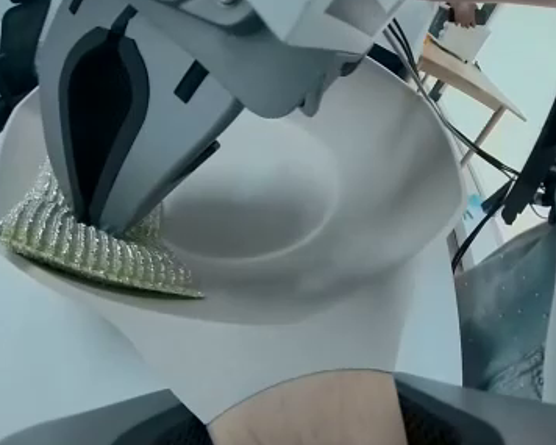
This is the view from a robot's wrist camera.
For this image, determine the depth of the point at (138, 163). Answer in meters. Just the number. 0.083
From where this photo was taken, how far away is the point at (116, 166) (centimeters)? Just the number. 8.5
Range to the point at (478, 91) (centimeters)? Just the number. 80.9
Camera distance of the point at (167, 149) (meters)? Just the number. 0.080
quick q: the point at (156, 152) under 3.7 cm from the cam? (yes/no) No.
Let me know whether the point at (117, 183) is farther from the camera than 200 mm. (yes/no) No.
